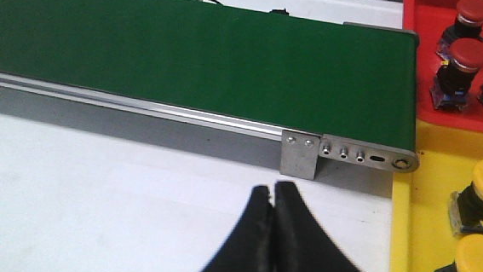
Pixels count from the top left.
Query: Is the red button at (474, 8) leftward or rightward of the gripper? Tell me briefly.
Result: Right, as far as I can tell.
Query: Operator check: the yellow tray at (422, 240) left or right of TCP? Answer in a sentence.
Result: The answer is right.
Query: What's the image-vertical offset of the red button at (474, 8) from the gripper's line in the wrist camera? Answer in cm. Answer in a sentence.
Result: I'd say 0.6 cm up.
